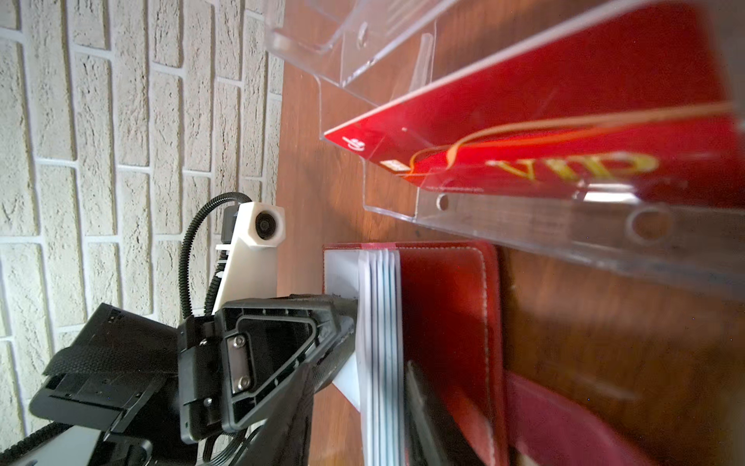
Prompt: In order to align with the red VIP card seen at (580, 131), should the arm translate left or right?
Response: The red VIP card seen at (580, 131)? right.

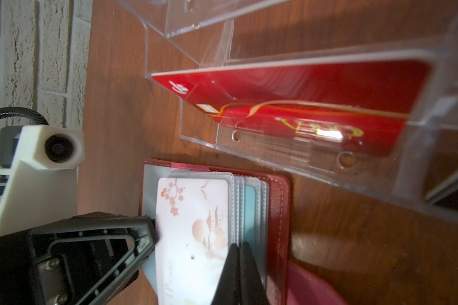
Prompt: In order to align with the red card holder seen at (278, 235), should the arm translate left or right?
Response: The red card holder seen at (278, 235)? right.

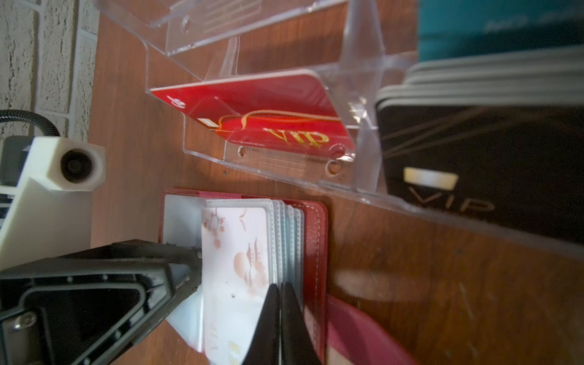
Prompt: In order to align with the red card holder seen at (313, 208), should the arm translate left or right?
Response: The red card holder seen at (313, 208)? right.

